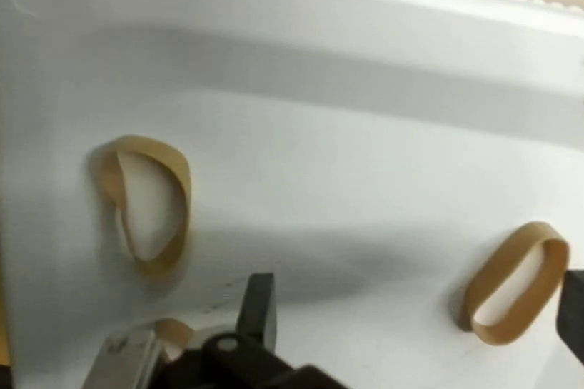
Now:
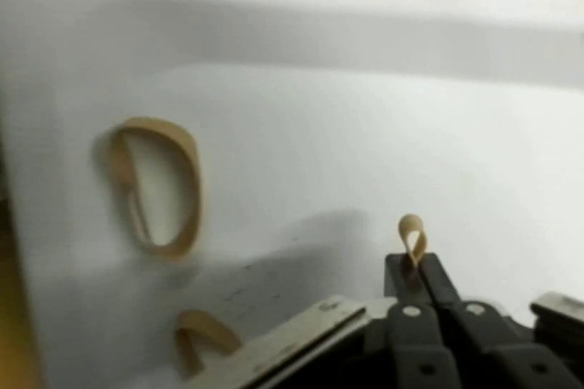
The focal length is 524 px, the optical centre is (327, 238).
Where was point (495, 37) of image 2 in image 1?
[497, 93]
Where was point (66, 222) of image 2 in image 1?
[52, 229]
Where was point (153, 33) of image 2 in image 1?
[154, 56]
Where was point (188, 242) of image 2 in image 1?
[171, 259]
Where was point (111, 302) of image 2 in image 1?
[93, 307]
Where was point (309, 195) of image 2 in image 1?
[298, 224]
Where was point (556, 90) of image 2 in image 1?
[550, 149]
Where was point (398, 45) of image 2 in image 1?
[401, 91]
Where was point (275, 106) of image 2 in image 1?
[273, 138]
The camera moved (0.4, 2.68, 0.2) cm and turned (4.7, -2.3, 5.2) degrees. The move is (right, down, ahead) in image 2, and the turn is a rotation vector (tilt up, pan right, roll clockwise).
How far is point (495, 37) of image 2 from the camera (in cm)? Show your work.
Same point in image 1: (497, 93)
Lens distortion: small
Corrected for the turn = (497, 93) rotated by (-4.7, 2.3, -5.2) degrees = (505, 121)
Shift in y = 121 - 37 = 84 px
Pixels from centre = 121 - 238 = -117 px
Depth = (focal length * move down - pixels from centre * move ahead) / shift = (524 * 2.68 - (-117) * 0.2) / 84 = (1404.32 - (-23.4)) / 84 = 1427.72 / 84 = 17.0 cm
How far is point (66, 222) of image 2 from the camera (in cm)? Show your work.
Same point in image 1: (52, 229)
Lens distortion: small
Corrected for the turn = (52, 229) rotated by (-4.7, 2.3, -5.2) degrees = (80, 295)
Shift in y = 295 - 222 = 73 px
Pixels from centre = 295 - 238 = 57 px
Depth = (focal length * move down - pixels from centre * move ahead) / shift = (524 * 2.68 - 57 * 0.2) / 73 = (1404.32 - 11.4) / 73 = 1392.92 / 73 = 19.1 cm
